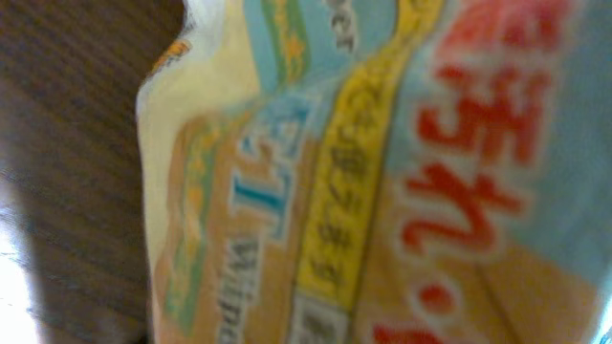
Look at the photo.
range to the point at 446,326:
0.05 metres
